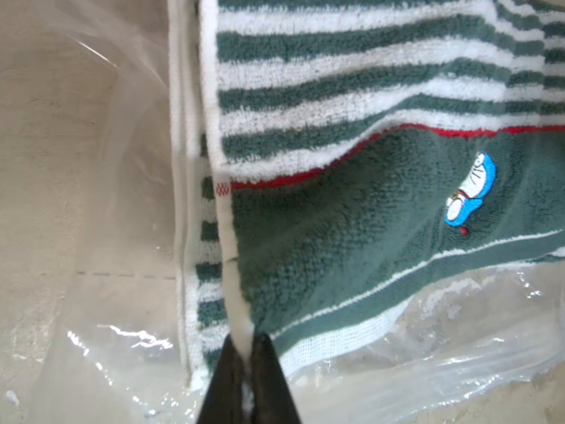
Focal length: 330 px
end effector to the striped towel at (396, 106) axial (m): 0.069
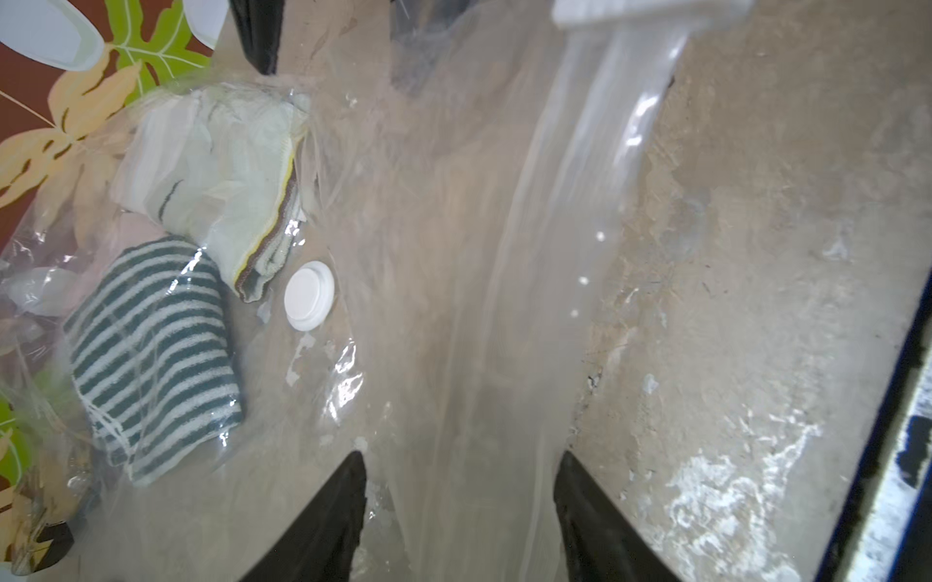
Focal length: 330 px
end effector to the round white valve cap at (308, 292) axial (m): 0.180
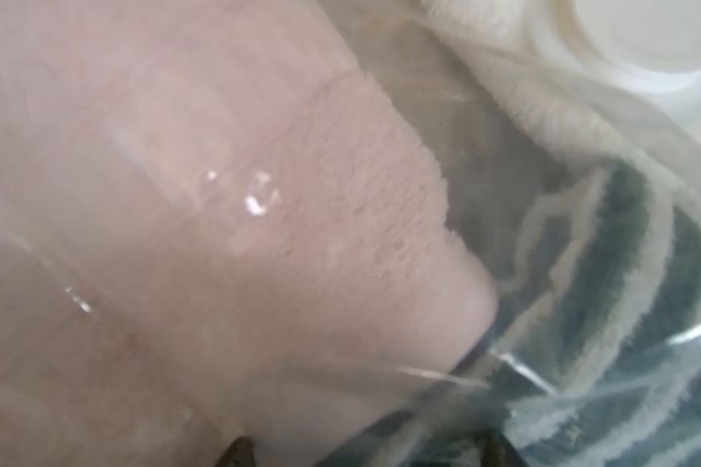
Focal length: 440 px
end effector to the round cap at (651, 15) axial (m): 0.053
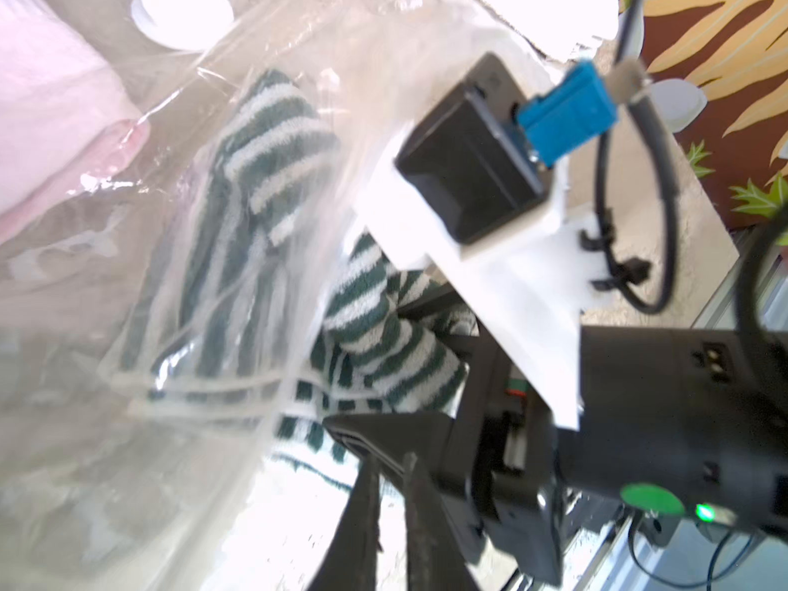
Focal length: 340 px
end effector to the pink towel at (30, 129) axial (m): 0.134
